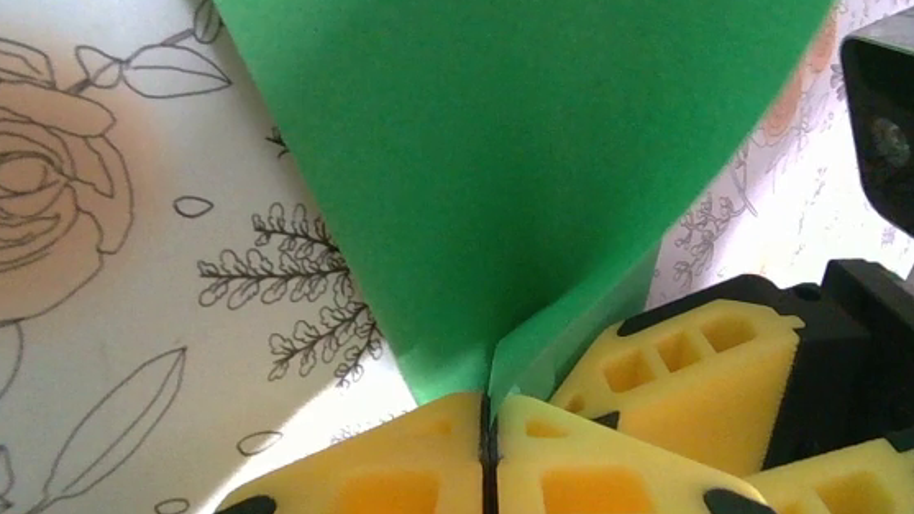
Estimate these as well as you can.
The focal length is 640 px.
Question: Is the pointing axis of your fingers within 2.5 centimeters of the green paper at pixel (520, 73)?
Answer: no

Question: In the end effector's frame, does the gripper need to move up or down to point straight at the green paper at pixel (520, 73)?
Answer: Up.

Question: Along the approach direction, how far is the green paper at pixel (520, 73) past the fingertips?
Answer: Approximately 0.035 meters.

